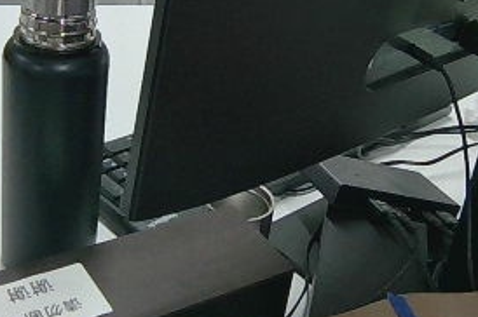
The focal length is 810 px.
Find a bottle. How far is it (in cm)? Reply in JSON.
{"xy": [54, 56], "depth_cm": 51.9}
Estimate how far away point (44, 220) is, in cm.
56.4
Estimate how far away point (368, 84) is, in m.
0.547
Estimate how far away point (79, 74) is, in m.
0.525
